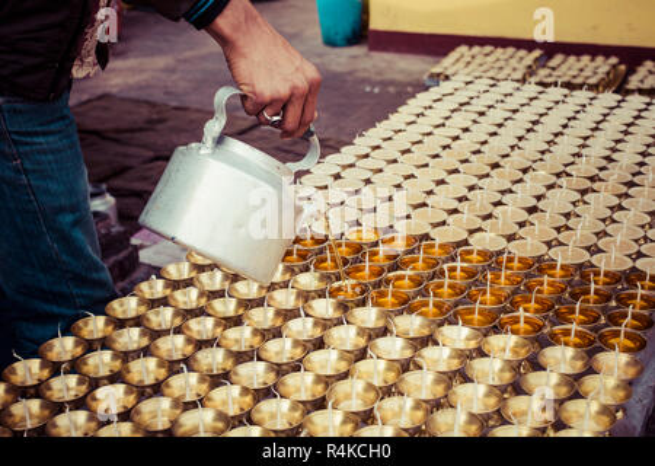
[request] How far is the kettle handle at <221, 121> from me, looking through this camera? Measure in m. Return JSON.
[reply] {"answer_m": 1.18}
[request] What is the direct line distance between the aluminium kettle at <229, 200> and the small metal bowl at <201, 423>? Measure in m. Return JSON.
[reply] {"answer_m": 0.26}
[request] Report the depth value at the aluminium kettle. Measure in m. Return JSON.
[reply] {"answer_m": 1.20}
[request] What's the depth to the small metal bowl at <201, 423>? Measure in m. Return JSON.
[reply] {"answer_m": 1.22}
